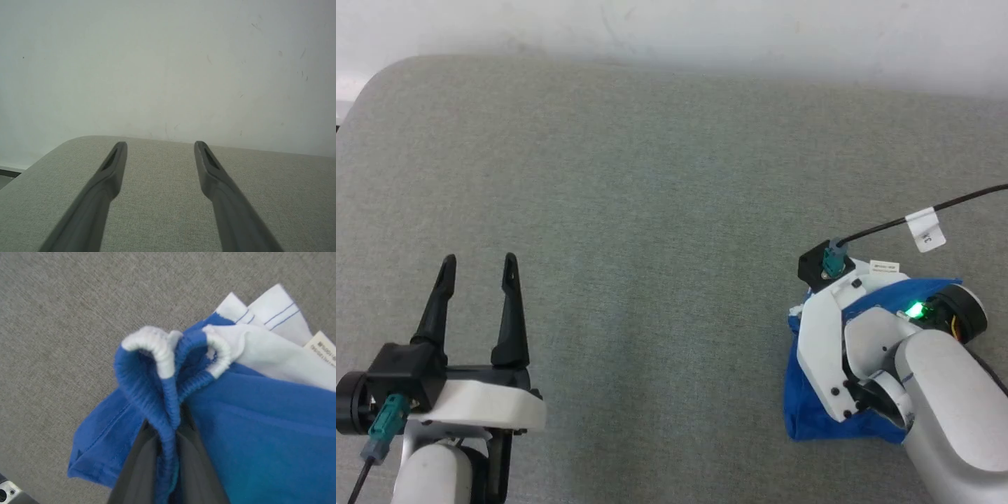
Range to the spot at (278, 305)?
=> Around 10.9 centimeters
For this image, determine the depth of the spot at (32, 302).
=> Around 11.3 centimeters
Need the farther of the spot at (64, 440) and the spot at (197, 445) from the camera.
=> The spot at (64, 440)
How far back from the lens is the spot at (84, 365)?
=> Around 11.8 centimeters
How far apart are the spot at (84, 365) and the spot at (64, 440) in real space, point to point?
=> Around 5.8 centimeters
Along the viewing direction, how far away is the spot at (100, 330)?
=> Around 11.4 centimeters
